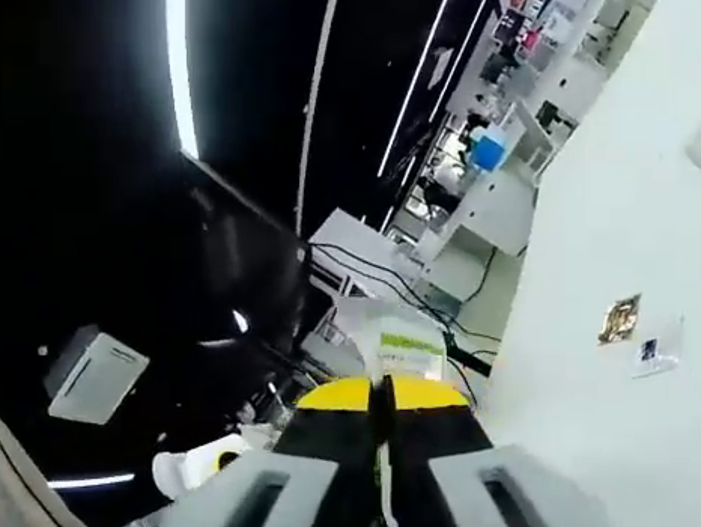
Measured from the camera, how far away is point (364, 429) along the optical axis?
77 mm

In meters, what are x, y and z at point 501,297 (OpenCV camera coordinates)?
(1.392, 0.338, 2.697)

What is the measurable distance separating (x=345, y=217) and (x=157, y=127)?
11.586ft

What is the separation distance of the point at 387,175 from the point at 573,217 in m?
5.24

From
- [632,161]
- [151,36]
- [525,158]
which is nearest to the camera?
[632,161]

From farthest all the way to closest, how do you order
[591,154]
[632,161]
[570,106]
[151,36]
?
[570,106], [151,36], [591,154], [632,161]

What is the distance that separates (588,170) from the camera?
591mm

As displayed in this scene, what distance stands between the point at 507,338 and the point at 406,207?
524.0 centimetres

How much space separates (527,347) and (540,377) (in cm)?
10.7

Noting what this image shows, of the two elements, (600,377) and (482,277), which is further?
(482,277)

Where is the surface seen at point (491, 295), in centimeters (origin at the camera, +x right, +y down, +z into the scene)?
(142.9, 35.4, 301.0)

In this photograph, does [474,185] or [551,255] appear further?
[474,185]

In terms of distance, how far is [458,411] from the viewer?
0.269 feet

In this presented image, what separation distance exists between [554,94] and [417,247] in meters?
2.46

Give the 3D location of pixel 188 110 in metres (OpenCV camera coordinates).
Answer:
(-0.971, -0.855, 1.519)

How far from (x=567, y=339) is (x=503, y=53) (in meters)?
5.03

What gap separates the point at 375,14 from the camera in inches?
104.43

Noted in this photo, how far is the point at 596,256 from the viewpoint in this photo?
0.42 meters

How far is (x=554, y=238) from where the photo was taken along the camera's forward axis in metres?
0.64

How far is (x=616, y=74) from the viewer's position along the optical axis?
571mm

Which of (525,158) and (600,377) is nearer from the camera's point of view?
(600,377)

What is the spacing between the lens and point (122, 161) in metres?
1.61

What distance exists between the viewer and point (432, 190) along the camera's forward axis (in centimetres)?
431.2
